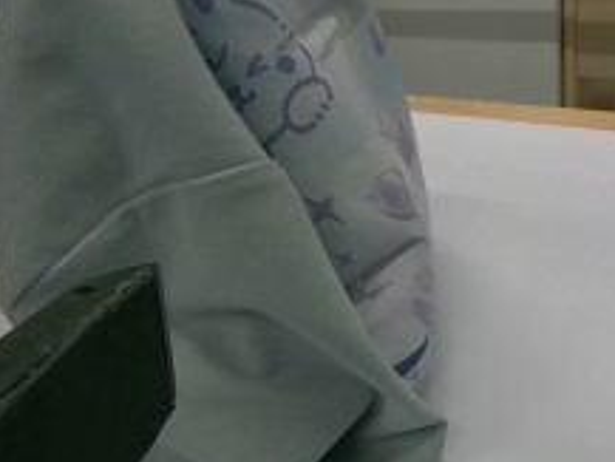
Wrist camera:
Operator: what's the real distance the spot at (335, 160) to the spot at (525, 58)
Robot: About 58.6 in
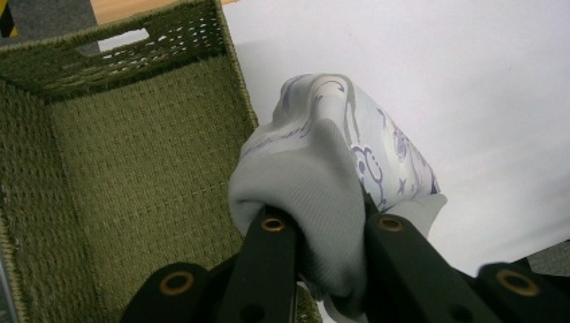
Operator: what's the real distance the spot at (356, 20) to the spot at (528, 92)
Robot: About 11.6 in
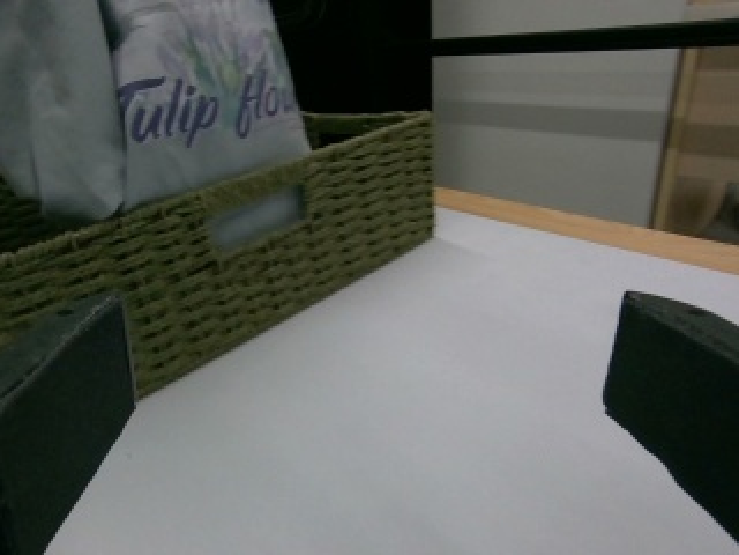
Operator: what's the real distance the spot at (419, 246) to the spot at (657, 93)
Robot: About 45.9 in
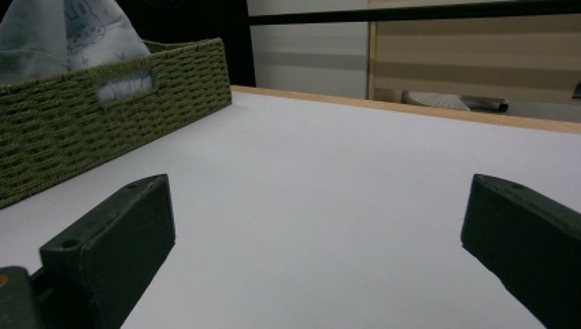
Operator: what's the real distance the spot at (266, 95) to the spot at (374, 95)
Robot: About 44.4 in
